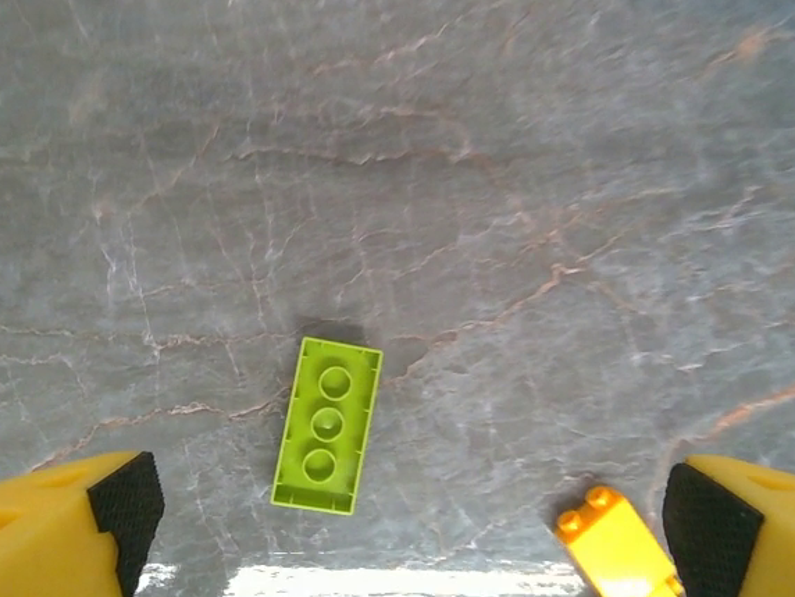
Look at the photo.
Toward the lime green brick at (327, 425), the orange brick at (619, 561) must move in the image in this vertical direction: up.
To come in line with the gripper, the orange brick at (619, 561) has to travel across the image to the left.
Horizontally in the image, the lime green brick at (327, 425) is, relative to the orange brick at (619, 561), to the left.
